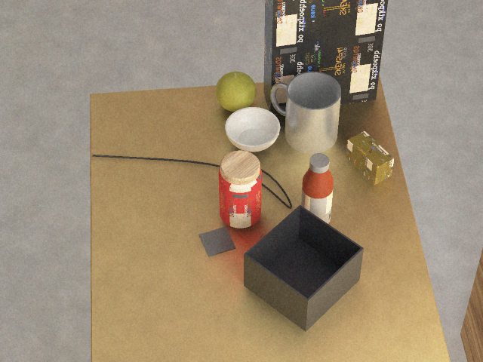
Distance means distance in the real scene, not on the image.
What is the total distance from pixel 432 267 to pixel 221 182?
1289 millimetres

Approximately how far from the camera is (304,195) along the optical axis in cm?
174.7

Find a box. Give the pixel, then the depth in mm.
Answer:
(369, 157), 1855 mm

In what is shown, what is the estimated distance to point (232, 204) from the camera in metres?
1.766

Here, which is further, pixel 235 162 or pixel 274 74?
pixel 274 74

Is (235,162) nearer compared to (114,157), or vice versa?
(235,162)

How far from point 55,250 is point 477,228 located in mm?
1122

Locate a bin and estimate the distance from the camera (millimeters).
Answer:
(303,267), 1759 millimeters

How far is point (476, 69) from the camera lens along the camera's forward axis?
3388 millimetres

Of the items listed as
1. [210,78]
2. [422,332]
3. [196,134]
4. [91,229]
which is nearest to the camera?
[422,332]

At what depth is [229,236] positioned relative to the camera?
5.908ft

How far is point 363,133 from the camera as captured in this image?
6.203 ft

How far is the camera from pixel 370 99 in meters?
2.001

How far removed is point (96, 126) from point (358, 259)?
1.818ft

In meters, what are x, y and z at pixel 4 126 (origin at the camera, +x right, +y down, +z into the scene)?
(-0.687, -0.158, 3.241)

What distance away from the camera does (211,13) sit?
11.691 feet

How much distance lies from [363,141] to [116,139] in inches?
16.82

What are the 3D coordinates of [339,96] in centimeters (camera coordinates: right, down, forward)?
(16.4, -14.1, 186.1)

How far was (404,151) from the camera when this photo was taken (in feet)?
10.403
